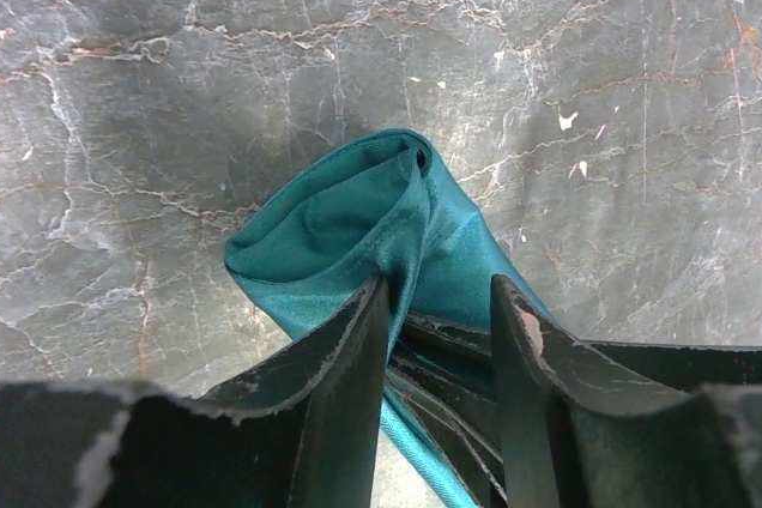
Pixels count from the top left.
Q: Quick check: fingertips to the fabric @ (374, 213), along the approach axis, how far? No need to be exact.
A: 14 millimeters.
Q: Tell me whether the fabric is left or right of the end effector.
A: Left.
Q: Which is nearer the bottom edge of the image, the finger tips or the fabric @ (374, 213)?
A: The finger tips.
